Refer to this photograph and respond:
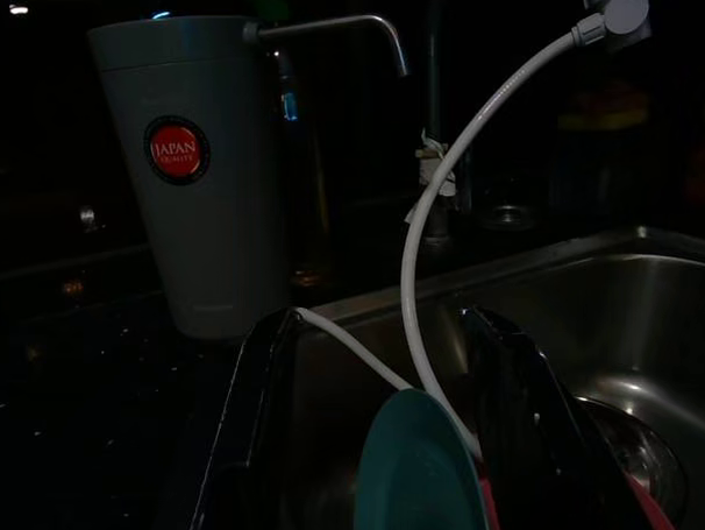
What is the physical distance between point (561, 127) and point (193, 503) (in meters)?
0.636

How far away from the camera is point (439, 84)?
47.5 cm

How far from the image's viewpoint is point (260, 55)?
1.093 feet

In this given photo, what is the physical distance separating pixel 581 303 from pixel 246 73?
1.426ft

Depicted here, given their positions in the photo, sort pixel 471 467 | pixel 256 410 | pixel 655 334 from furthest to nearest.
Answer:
1. pixel 655 334
2. pixel 471 467
3. pixel 256 410

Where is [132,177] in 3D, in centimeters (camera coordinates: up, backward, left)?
(6.4, -34.6, 16.2)

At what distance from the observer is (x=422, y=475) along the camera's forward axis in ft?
1.156

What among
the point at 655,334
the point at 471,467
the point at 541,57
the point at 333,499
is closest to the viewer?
the point at 471,467

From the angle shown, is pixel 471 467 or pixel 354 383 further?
pixel 354 383

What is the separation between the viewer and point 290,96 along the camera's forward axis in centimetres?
41.2

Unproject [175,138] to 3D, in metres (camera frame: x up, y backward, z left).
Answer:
(0.085, -0.317, 0.119)

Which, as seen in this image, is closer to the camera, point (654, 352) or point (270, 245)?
point (270, 245)

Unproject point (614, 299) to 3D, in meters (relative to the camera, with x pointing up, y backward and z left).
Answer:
(-0.041, -0.547, -0.303)

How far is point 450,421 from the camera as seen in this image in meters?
0.311

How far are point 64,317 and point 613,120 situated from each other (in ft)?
2.062

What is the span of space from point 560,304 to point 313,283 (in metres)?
0.278

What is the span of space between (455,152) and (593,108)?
0.901ft

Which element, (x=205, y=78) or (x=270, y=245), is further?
(x=270, y=245)

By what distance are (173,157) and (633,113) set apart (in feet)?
1.709

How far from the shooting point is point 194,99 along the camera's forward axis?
1.022ft

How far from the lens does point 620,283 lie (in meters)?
0.544

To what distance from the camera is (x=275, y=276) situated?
401 mm

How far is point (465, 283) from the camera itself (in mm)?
498
